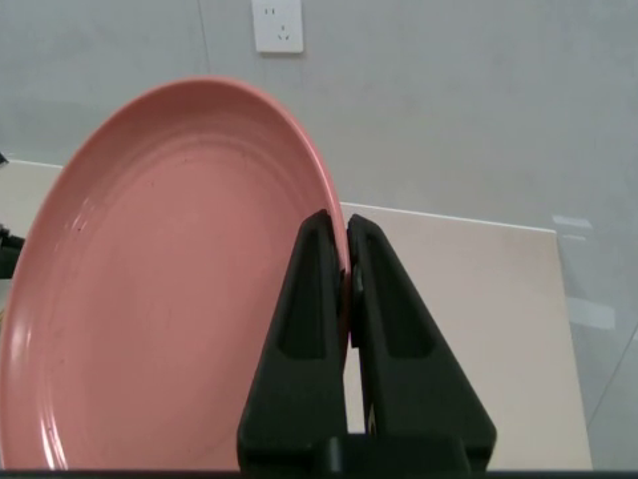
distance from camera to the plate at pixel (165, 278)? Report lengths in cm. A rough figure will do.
It's about 16 cm away.
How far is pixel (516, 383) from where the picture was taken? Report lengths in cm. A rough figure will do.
Around 46 cm.
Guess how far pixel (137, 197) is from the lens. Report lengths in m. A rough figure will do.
Roughly 0.17 m.
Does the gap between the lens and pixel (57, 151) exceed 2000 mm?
Nope.
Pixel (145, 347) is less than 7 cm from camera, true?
Nope.
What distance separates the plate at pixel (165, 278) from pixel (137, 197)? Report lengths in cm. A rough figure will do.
About 4 cm apart.
